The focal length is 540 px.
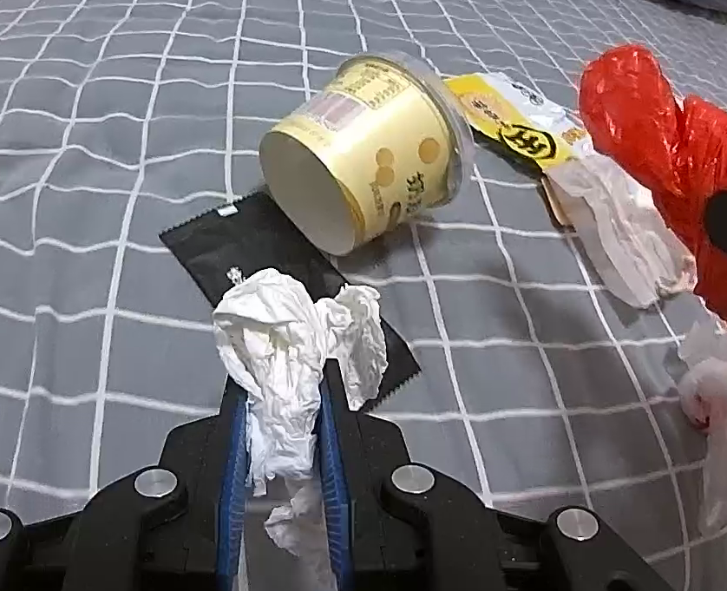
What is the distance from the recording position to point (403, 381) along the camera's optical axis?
0.224 metres

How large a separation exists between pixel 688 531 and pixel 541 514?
8.2cm

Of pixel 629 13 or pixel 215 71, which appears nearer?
pixel 215 71

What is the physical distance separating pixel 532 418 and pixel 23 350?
21.6 cm

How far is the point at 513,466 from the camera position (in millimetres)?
207

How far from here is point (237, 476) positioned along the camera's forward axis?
0.274ft

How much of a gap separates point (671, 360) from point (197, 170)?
27.7 centimetres

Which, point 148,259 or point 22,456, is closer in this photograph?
point 22,456

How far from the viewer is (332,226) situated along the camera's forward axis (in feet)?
0.756

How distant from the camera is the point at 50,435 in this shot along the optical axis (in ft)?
0.542

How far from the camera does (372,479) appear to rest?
8.2cm

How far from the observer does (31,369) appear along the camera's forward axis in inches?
7.04

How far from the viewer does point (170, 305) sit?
0.209m

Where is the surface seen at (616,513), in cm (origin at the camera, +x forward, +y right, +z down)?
(19.9, 11.2, 9.4)

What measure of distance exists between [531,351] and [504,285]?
0.127ft

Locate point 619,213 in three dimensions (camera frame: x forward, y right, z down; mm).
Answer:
(279, 149, -44)

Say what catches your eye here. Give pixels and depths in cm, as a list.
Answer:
- crumpled tissue (295,346): 10.5 cm
- yellow cup (373,155): 21.1 cm

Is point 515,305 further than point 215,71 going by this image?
No
